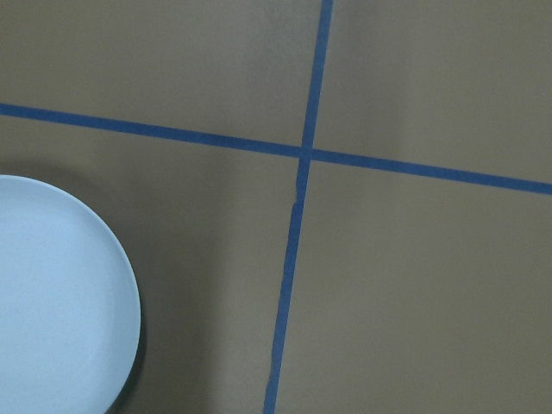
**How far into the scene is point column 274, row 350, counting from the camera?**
35.1cm

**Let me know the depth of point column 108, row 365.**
33.9cm

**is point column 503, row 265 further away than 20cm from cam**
yep

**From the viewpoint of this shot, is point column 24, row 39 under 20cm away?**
nope

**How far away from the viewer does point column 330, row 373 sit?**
35.2cm

